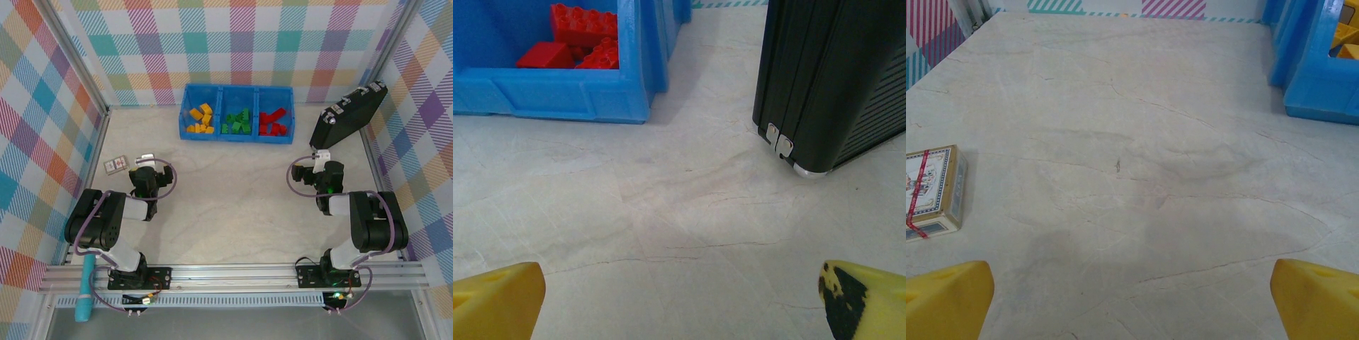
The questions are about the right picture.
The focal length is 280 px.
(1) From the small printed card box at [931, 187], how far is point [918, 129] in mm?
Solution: 97 mm
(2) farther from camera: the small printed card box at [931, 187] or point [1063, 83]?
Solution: point [1063, 83]
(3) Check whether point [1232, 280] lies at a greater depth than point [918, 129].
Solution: no
